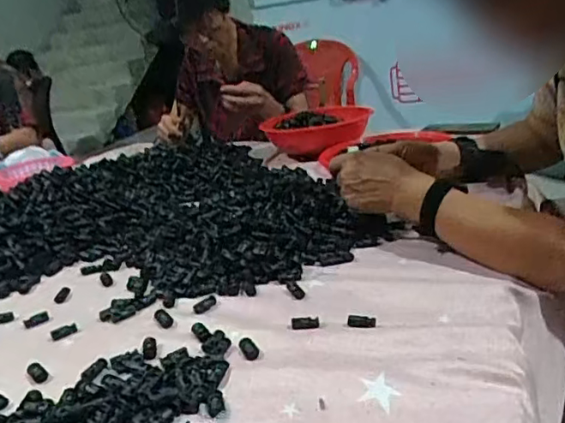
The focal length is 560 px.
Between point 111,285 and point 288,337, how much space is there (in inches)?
11.09

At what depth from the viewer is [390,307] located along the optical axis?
0.552m

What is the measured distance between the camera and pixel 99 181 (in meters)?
0.956

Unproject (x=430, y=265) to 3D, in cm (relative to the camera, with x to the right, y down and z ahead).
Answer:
(16.8, 6.0, 62.9)

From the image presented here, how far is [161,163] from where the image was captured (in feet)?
3.411

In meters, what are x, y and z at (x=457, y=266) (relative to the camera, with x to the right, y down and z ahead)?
(0.193, 0.061, 0.614)

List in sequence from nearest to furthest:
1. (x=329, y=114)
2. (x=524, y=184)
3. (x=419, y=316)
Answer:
(x=419, y=316) < (x=524, y=184) < (x=329, y=114)

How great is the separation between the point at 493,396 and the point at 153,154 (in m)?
0.798

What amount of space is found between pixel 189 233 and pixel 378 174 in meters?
0.259

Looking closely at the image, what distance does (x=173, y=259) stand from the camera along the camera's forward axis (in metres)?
0.718

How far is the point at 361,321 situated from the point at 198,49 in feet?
3.270

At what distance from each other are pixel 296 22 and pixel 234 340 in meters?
1.909

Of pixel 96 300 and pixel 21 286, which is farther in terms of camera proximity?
pixel 21 286

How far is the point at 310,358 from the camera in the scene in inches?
19.59

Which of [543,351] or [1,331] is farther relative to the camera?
[1,331]

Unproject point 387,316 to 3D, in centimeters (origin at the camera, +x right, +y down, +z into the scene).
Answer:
(10.2, 10.1, 53.9)

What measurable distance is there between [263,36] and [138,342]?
0.870m

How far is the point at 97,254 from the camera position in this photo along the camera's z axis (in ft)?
2.645

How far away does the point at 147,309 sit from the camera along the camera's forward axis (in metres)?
0.638

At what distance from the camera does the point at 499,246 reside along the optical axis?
57.9 centimetres

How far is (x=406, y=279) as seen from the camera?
1.980 feet

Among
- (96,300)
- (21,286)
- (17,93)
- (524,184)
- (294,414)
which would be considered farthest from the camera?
(17,93)

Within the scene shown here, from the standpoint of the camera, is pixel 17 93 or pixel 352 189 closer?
pixel 352 189
